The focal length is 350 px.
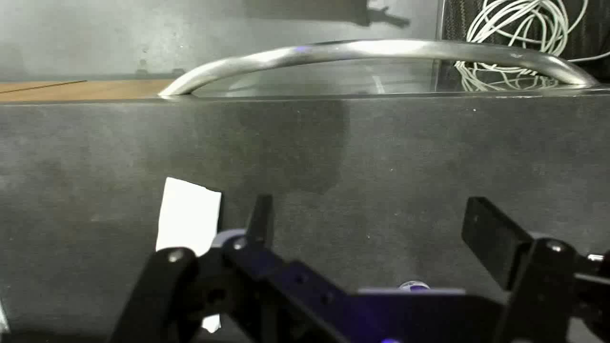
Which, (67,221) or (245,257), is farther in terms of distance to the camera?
(67,221)

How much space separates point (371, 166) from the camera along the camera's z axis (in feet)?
1.281

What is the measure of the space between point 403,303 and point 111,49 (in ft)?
4.511

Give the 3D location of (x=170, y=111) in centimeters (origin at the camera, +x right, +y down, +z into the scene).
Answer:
(-14.4, -6.5, 37.3)

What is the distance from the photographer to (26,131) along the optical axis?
1.266 feet

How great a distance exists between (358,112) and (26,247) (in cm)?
43.8

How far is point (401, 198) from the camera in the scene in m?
0.403

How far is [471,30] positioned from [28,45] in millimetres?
1477

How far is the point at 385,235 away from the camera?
42.1cm

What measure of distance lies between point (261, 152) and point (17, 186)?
290 millimetres

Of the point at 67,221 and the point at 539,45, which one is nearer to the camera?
the point at 67,221

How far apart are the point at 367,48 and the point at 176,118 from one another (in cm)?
23.6

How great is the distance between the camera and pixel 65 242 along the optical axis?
43.2 cm

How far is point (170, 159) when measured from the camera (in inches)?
15.42

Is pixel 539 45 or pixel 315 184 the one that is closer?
pixel 315 184

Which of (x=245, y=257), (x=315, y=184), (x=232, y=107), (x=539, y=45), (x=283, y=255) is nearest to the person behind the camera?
(x=245, y=257)

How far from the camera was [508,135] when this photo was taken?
1.233 ft

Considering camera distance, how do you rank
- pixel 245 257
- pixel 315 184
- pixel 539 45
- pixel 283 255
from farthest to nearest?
pixel 539 45 → pixel 283 255 → pixel 315 184 → pixel 245 257

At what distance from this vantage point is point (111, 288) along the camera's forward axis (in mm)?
453

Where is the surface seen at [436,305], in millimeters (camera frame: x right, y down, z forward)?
(34, 35, 90)

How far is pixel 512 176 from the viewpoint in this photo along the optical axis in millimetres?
393

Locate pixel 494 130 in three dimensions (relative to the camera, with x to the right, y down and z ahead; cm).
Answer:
(20.2, -4.4, 37.4)

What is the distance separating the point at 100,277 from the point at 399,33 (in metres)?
1.081
